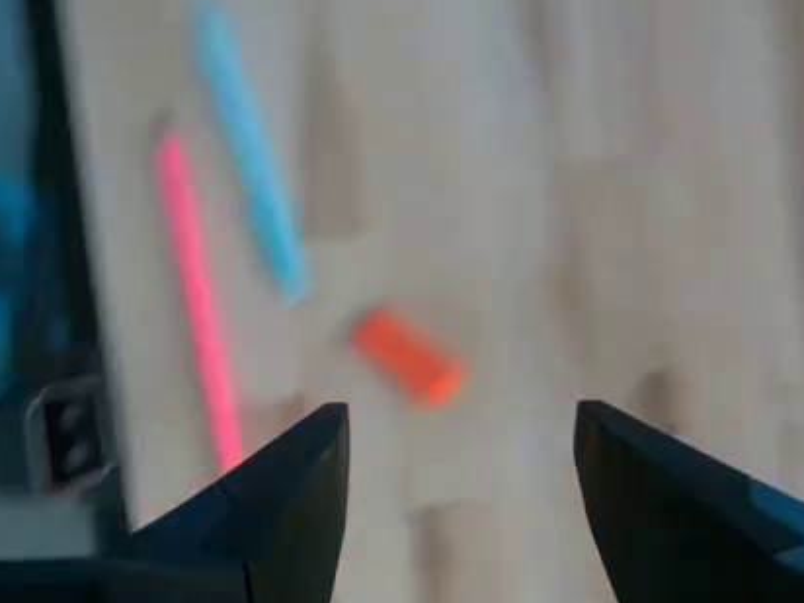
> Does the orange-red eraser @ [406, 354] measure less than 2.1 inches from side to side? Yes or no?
yes
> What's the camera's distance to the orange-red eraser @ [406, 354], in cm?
28.2 centimeters
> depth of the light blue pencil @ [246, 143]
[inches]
11.5 inches
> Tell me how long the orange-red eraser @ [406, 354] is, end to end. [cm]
5.4 centimeters
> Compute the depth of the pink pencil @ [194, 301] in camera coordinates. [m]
0.295 meters
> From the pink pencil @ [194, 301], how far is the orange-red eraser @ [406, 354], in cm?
10.3 centimeters
